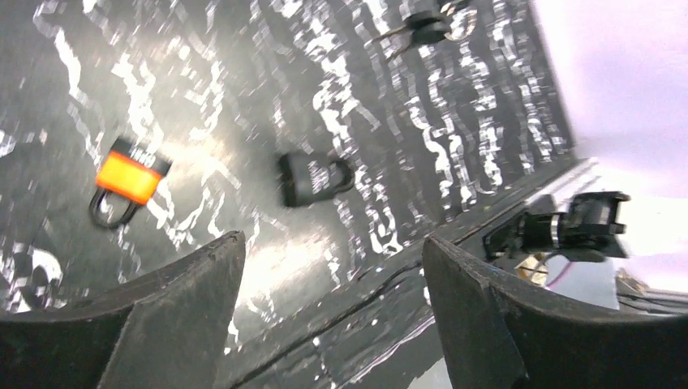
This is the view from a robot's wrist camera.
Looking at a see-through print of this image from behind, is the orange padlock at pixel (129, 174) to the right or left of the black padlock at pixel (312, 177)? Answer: right
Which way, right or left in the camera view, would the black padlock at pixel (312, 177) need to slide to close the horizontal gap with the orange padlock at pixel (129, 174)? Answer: left
